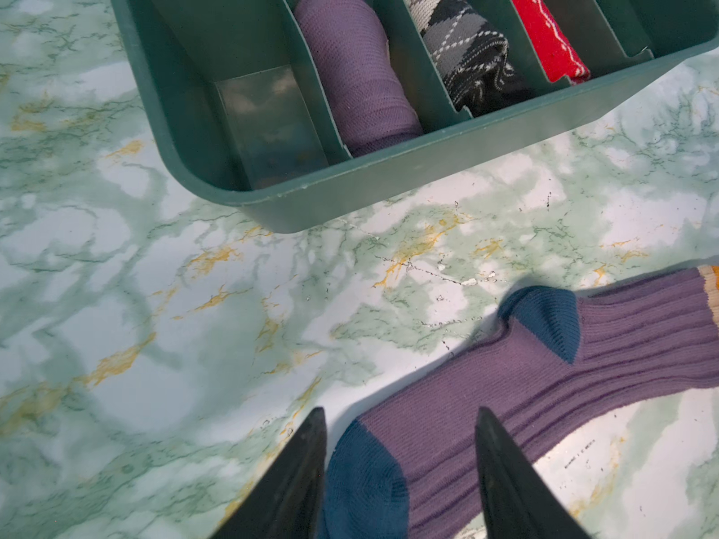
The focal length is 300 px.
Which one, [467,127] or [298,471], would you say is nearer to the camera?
[298,471]

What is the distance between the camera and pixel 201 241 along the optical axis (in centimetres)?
19.6

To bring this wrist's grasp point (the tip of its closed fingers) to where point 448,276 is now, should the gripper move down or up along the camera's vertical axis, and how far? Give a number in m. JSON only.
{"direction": "up", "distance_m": 0.041}

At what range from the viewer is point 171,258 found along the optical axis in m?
0.194

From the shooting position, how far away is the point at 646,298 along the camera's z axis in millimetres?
193

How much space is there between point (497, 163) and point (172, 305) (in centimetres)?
23.1

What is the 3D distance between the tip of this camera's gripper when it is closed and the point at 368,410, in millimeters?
93

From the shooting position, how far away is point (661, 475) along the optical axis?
187 mm

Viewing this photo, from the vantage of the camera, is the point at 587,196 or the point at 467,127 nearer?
the point at 467,127

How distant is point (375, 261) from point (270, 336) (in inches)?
3.02

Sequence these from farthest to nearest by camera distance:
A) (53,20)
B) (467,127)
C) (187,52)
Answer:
(53,20)
(187,52)
(467,127)

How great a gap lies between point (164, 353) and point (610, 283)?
29.6cm

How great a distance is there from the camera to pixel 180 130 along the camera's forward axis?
0.414 ft

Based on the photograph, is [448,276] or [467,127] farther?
[448,276]

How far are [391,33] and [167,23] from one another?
0.118m

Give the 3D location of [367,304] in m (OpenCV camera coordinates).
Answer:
(0.007, 0.020, 0.195)

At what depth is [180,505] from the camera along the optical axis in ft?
0.585

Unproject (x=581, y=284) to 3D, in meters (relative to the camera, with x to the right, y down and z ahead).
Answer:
(0.163, 0.010, 0.203)

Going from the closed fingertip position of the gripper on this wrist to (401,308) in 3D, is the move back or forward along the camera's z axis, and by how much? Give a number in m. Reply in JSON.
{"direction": "forward", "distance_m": 0.099}

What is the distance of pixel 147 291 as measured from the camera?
19.1cm

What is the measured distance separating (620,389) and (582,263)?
83mm

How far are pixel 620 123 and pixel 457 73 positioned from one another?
18.9cm

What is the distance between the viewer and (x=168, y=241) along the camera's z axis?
195mm

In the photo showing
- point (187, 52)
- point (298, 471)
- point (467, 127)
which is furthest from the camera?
point (187, 52)

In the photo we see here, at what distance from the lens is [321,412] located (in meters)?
0.095

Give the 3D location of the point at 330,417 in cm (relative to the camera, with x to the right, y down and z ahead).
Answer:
(-1.5, 8.0, 18.6)

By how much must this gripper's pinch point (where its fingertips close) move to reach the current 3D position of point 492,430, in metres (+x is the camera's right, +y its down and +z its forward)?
(0.024, -0.005, -0.017)
